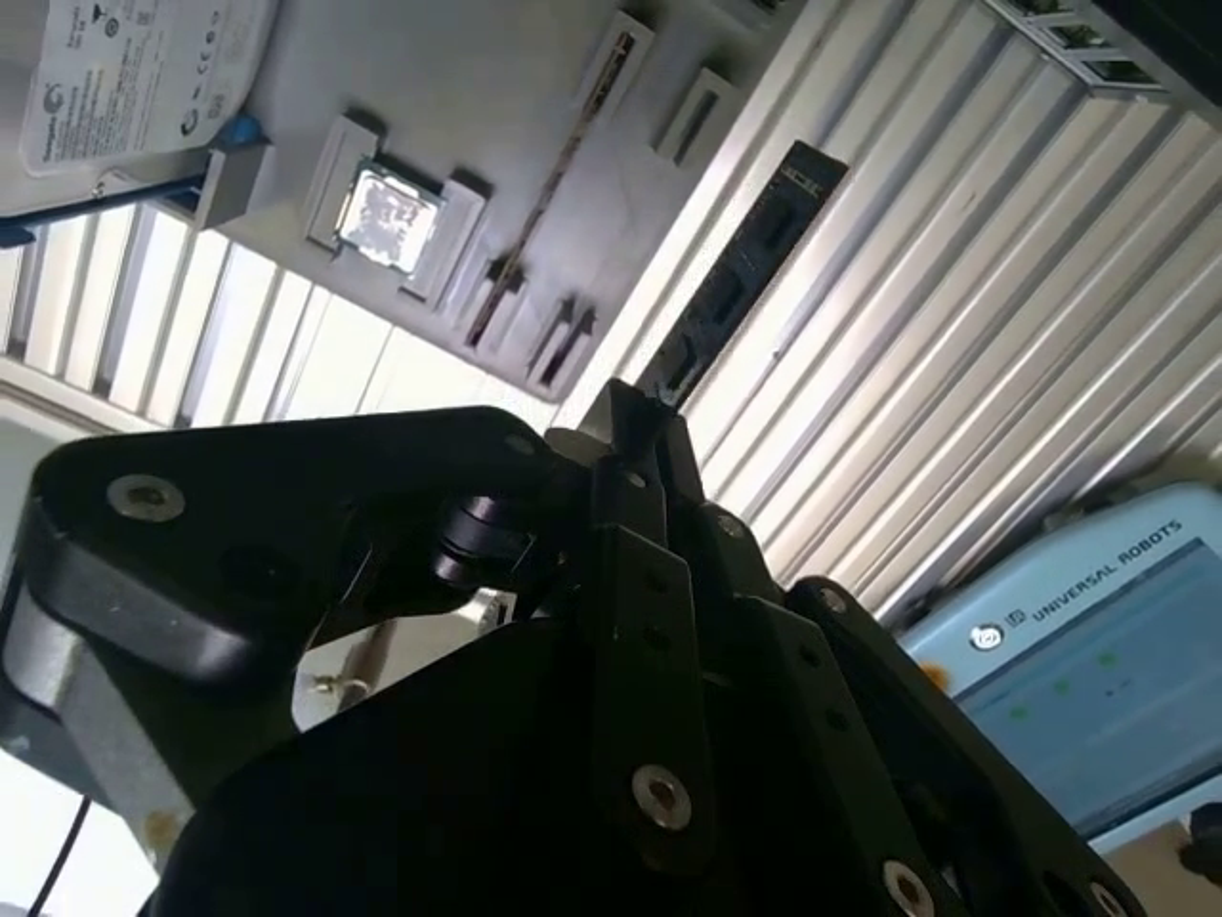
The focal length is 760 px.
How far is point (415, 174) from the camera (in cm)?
30.9
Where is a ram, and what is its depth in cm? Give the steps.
Location: (755, 251)
Edges: (659, 393), (823, 153)
Size in pixels = √((823 - 659)² + (393 - 153)²) = 291 px
Actual size ≈ 5.3 cm
Depth = focal length × actual size / size in pixels = 760 × 5.3 / 291 = 13.8 cm
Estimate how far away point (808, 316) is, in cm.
34.2
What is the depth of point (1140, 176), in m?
0.31
